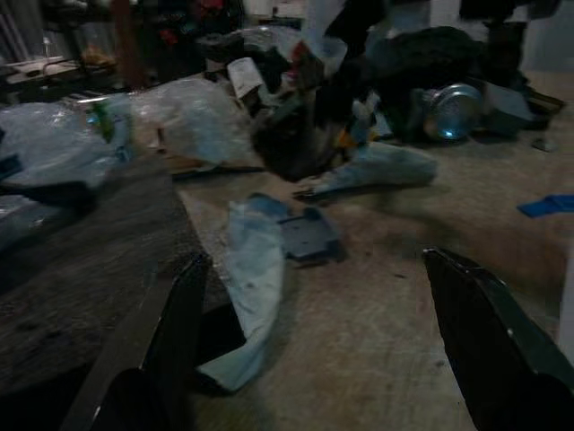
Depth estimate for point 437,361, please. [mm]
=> 170 millimeters
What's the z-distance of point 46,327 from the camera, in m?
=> 0.120 meters
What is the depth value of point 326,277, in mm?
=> 218 millimeters
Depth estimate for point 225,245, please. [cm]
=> 24.2 centimeters
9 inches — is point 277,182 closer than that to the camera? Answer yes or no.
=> no
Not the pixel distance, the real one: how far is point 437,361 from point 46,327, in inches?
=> 6.3 inches
